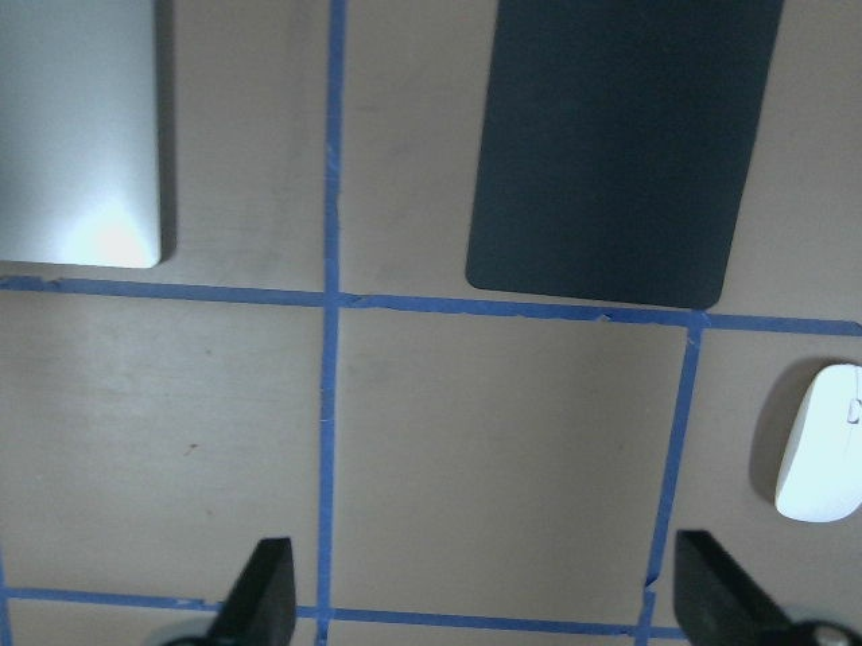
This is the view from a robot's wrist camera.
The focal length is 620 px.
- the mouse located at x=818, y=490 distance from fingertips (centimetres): 36.2
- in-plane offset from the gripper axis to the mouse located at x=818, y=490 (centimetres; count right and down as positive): (24.7, 7.9)
